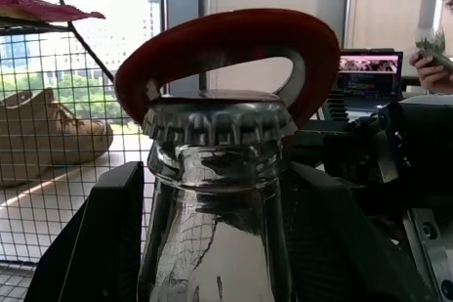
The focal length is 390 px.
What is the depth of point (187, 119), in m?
0.076
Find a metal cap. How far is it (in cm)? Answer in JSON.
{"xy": [213, 118], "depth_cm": 7.5}
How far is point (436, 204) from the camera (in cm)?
14.4
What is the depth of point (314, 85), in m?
0.077
